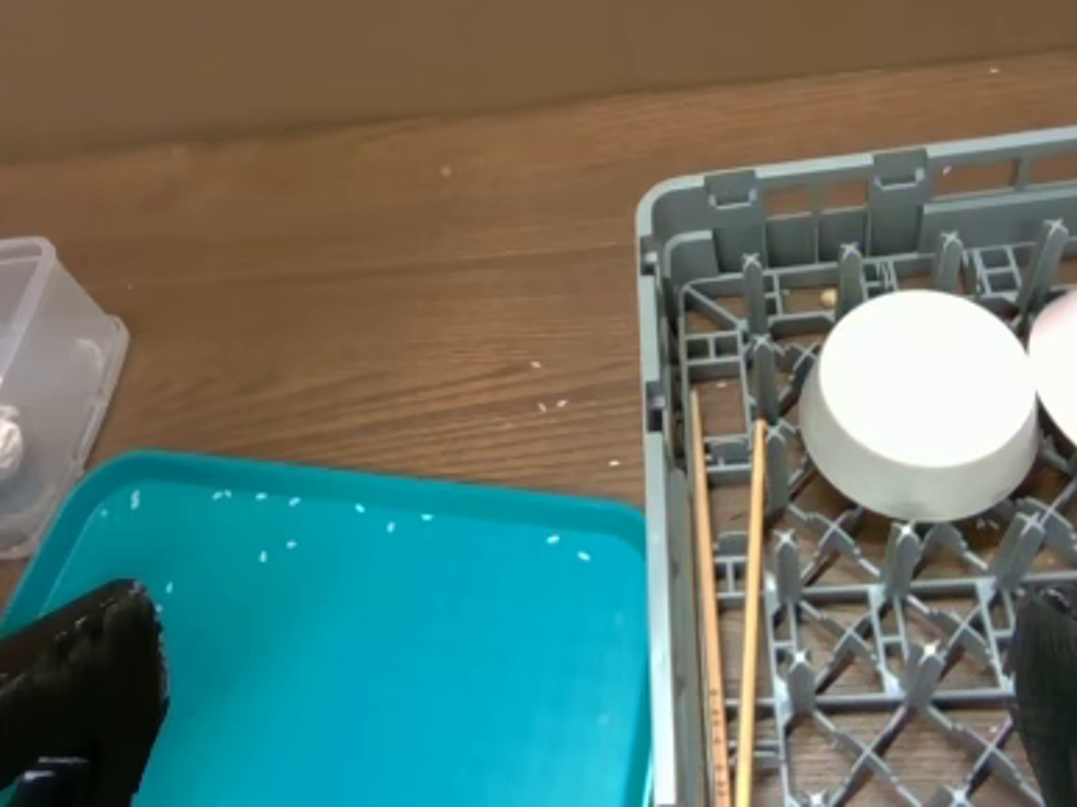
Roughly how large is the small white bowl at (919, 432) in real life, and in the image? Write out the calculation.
Real span ≈ 10.8 cm
Opposite edges: (800, 407), (1033, 407)
Span in the image = 1033 - 800 = 233 px
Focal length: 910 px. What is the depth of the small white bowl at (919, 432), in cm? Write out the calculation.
Depth = focal length * real span / span in the image = 910 * 10.8 / 233 = 42.2 cm
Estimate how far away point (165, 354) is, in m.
0.672
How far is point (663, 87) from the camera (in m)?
0.726
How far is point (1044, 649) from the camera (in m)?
0.089
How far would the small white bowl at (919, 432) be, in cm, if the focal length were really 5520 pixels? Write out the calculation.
Depth = focal length * real span / span in the image = 5520 * 10.8 / 233 = 255.9 cm
